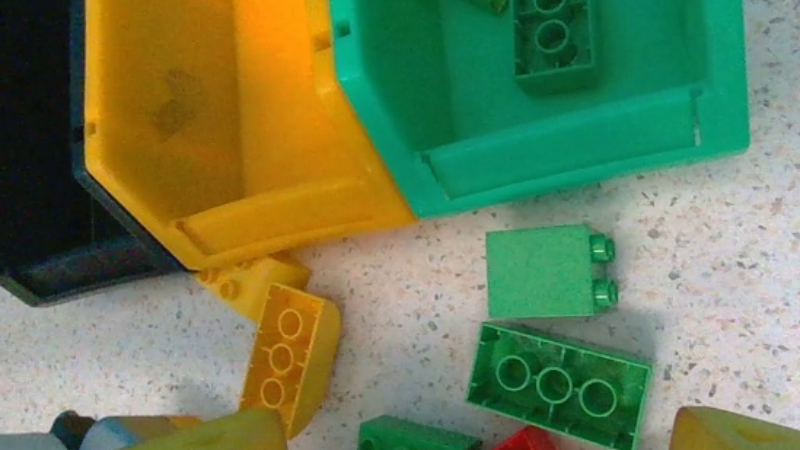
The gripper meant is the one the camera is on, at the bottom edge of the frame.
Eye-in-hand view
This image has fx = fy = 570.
Q: Should the jaws be shifted right to match up with the green bin at (583, 149)? True or false?
A: true
Q: How much should the hand move in the plane normal to the approach direction to point right at the yellow bin at (220, 61)? In cm, please. No need to be exact.
A: 13 centimetres left and 2 centimetres up
Q: How far would my fingertips travel in a straight line to get to the black bin at (37, 89)? In cm, please. No need to be exact.
A: 36 centimetres
Q: tcp to the yellow bin at (220, 61) along the approach axis, how far
In cm, please. No need to be exact.
A: 24 centimetres
Q: Robot, how far up or down in your own frame do you need to shift to line up with the green bin at (583, 149)? In cm, please. No need to be exact.
A: 1 centimetre up
Q: If I'm looking through this camera, how far away is the green bin at (583, 149)? In cm, please. No need to be exact.
A: 19 centimetres
